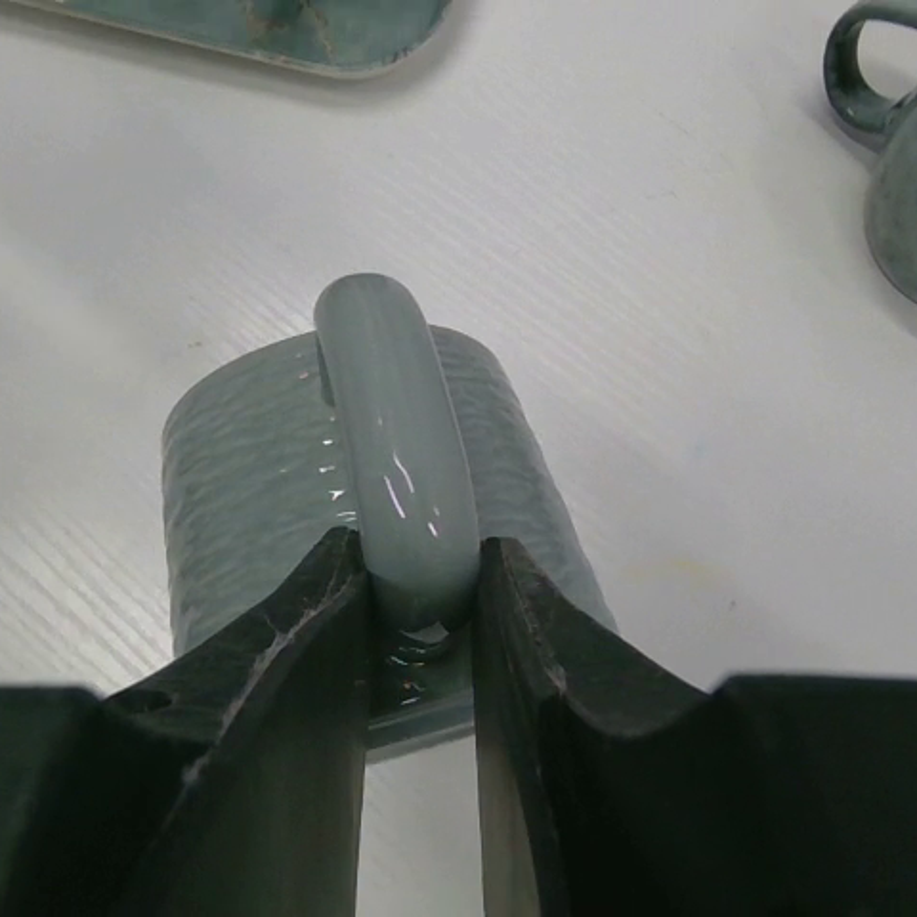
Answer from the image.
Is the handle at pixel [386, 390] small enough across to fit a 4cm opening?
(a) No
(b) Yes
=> (b)
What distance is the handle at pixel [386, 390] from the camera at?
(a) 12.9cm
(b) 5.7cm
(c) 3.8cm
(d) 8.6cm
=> (a)
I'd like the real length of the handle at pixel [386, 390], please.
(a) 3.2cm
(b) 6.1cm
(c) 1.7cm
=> (b)
